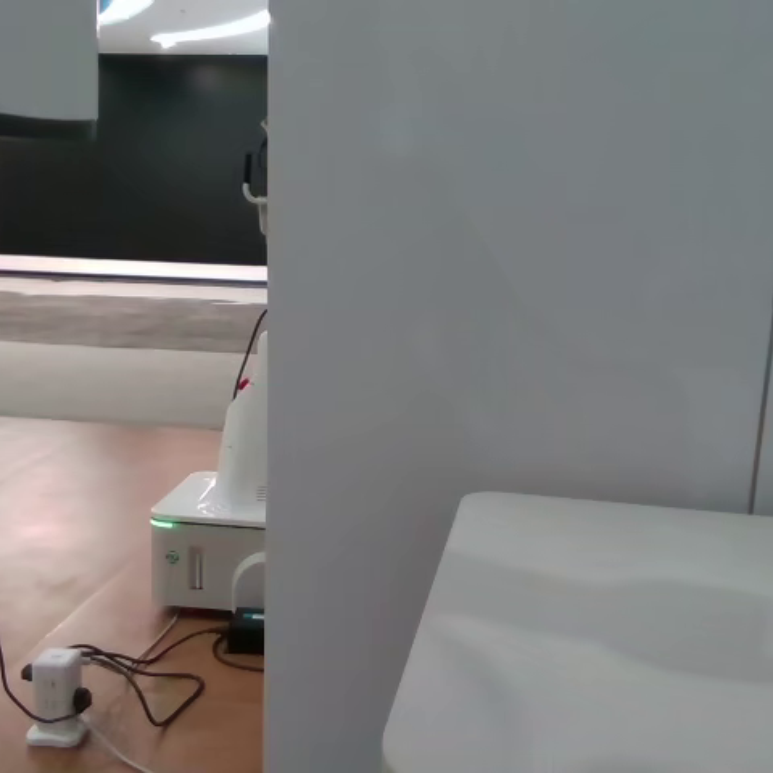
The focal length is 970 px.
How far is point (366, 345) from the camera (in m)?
0.787
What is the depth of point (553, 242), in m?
0.742
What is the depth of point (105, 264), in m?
6.505
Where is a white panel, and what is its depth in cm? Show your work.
Pixel: (520, 240)
Endpoints: (272, 385), (762, 387)
Span in pixels = sqrt((762 - 272)^2 + (387 - 385)^2) = 490 px
True span: about 38.3 cm
Depth = focal length * true span / span in pixels = 970 * 38.3 / 490 = 75.8 cm
